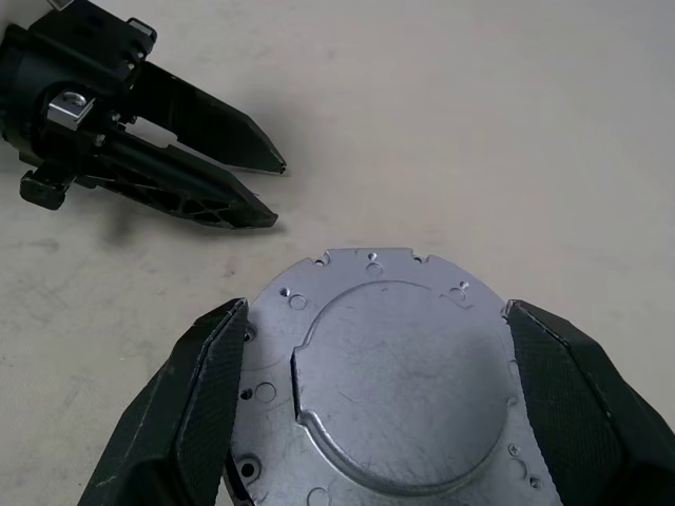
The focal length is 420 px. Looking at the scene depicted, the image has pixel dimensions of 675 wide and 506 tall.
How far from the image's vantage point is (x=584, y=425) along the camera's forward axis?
0.070 m

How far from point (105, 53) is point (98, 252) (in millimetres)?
74

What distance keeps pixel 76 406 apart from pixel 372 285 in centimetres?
10.1

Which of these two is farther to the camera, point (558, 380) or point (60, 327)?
point (60, 327)

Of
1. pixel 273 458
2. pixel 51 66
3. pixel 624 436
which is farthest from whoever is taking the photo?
pixel 51 66

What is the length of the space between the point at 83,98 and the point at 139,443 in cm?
11.5

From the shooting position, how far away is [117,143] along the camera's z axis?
0.464 ft

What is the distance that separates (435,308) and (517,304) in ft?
0.066

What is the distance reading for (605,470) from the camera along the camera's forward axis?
6.4 centimetres

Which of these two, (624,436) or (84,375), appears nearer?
(624,436)

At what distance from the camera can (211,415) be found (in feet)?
0.242

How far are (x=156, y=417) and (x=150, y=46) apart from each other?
0.453 feet

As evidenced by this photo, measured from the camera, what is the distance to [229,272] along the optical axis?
0.541 ft

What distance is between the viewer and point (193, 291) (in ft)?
0.521

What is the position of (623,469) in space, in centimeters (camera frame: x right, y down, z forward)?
(4.3, 3.2, 6.1)

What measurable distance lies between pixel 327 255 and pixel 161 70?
0.371 ft

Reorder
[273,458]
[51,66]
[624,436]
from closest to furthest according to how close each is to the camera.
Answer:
[624,436], [273,458], [51,66]

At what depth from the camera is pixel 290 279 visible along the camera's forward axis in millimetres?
114

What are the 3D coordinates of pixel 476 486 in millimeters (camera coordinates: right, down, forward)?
(31, 50, 87)

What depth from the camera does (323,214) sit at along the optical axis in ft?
0.611

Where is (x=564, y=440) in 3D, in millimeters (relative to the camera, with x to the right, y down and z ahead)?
(42, 34, 74)

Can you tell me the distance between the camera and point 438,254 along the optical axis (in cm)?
17.7

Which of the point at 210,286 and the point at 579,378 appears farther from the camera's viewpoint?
the point at 210,286
